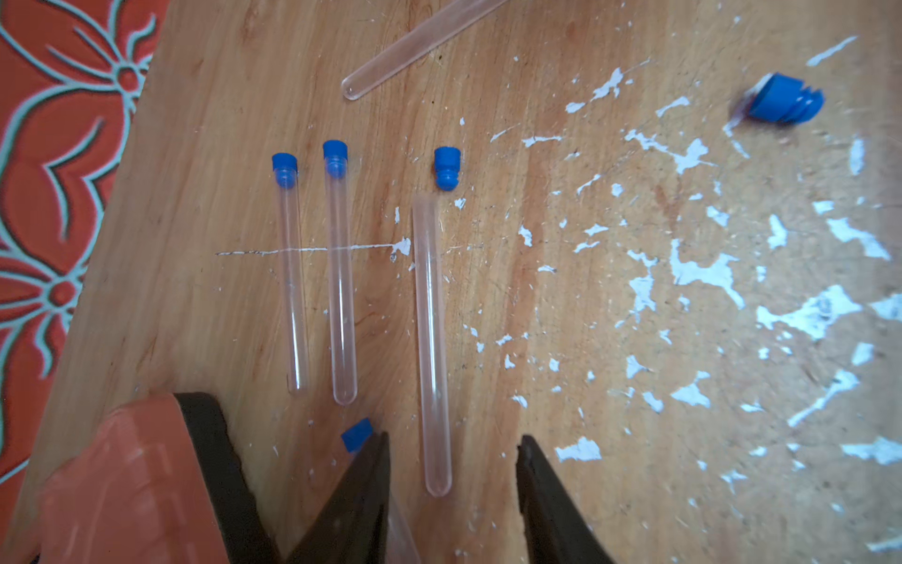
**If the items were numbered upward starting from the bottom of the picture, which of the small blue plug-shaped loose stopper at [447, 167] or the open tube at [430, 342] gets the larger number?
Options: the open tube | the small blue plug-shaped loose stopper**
the small blue plug-shaped loose stopper

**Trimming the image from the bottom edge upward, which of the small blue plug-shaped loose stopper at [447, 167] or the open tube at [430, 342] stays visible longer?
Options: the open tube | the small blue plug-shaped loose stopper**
the small blue plug-shaped loose stopper

